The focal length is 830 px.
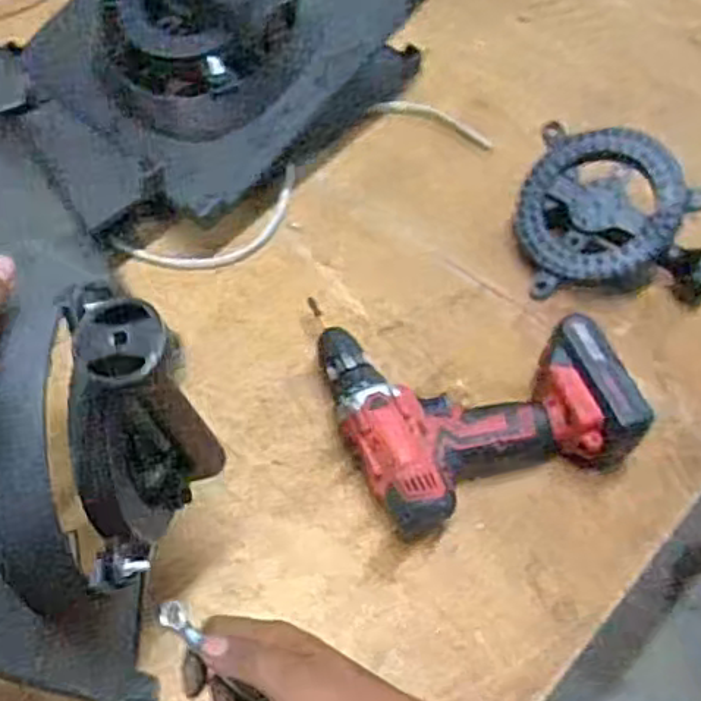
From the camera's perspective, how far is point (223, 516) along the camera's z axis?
64.4cm

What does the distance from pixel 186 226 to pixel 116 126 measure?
0.107m

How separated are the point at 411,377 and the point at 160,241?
0.876 feet

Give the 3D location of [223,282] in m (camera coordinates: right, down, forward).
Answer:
(-0.121, -0.060, 0.775)

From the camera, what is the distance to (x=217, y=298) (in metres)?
0.765

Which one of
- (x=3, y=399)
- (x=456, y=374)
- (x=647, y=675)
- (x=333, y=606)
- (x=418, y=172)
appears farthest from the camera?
(x=647, y=675)

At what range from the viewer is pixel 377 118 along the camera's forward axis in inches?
35.62

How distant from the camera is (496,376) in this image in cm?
74.2

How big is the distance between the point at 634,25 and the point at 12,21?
679mm

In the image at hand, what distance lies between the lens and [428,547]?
64.2 centimetres

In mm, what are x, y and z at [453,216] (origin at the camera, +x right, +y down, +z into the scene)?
(92, -122, 829)

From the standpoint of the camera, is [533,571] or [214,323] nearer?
[533,571]

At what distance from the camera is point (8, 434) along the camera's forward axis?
0.389m

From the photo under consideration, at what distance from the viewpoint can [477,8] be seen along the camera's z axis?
1033 mm

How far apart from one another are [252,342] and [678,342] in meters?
0.371

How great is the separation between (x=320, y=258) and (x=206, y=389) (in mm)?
172

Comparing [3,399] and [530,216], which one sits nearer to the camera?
[3,399]

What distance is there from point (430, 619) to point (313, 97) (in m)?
0.470

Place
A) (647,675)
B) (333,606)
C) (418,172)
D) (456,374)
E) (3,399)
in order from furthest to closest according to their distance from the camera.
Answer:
1. (647,675)
2. (418,172)
3. (456,374)
4. (333,606)
5. (3,399)

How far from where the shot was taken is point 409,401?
66.4 centimetres

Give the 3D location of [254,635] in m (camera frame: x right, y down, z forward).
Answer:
(-0.054, 0.159, 0.444)

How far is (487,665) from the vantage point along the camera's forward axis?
595mm
